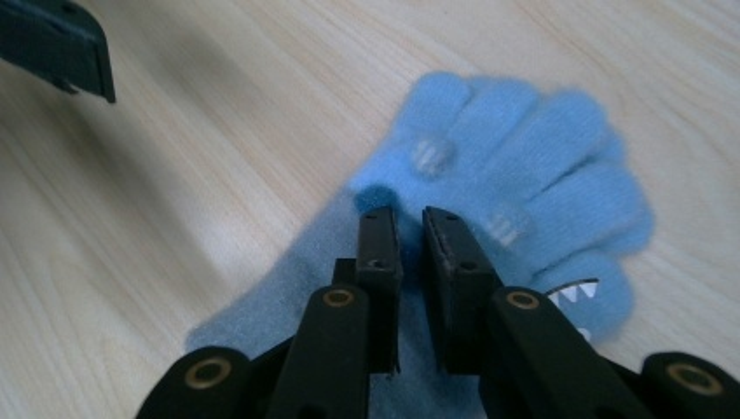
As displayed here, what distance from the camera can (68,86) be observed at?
0.113m

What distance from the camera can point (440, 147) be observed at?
9.3cm

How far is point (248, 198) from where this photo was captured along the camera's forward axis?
137mm

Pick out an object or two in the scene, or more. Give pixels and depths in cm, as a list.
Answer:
- glove (541, 166): 8.9 cm

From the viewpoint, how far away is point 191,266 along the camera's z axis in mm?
134

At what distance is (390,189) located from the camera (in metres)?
0.095

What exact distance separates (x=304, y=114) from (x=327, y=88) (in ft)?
0.043

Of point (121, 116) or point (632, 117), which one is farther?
point (121, 116)

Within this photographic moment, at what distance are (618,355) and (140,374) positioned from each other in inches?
5.96

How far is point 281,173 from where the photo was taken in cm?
13.7

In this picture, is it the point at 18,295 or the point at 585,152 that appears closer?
the point at 585,152

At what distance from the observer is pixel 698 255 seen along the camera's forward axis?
0.368ft

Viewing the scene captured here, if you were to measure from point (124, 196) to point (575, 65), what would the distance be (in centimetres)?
17.2

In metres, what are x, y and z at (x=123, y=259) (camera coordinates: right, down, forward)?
(-0.090, 0.018, 0.138)

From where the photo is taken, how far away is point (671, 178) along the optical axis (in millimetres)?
118

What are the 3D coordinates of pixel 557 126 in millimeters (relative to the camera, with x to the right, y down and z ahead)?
(45, -20, 90)

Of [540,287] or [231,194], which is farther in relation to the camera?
[231,194]
